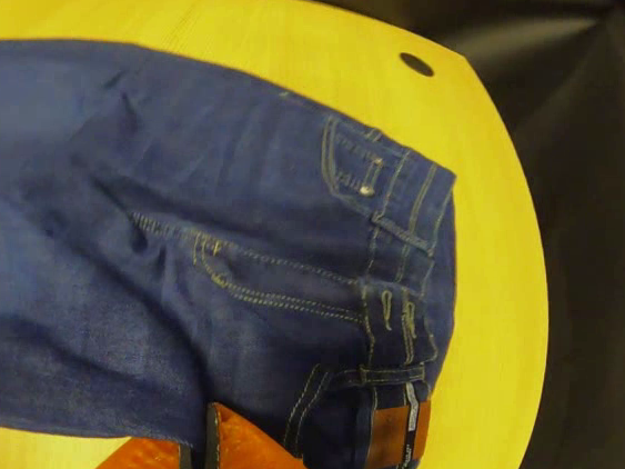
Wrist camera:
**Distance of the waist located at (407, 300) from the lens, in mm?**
229 millimeters

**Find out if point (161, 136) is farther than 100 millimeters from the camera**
yep

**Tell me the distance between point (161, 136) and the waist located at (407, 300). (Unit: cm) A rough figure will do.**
21 centimeters

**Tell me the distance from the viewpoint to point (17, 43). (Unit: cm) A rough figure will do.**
24 centimeters

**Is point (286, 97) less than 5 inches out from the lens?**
nope

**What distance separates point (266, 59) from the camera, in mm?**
329 millimeters

